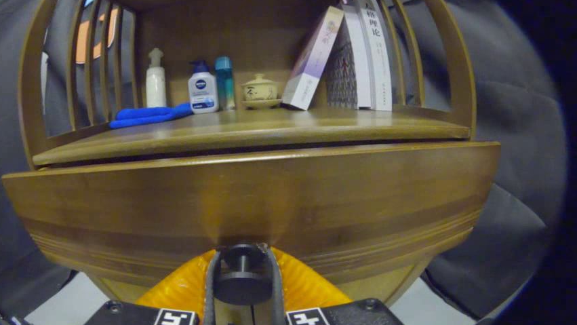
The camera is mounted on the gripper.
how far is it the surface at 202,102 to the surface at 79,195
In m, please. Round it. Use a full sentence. As the crow flies, the surface at 202,102 to the surface at 79,195 is 0.36 m.
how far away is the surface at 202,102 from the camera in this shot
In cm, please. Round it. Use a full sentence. Along the camera's viewing axis, the surface at 202,102 is 42 cm out.
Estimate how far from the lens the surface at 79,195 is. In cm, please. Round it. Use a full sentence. The surface at 79,195 appears at a camera distance of 11 cm.
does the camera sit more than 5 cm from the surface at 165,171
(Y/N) Y.
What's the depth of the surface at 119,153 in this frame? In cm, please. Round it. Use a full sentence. The camera is separated from the surface at 119,153 by 13 cm.
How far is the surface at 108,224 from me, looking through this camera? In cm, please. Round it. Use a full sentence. The surface at 108,224 lies at roughly 12 cm from the camera.
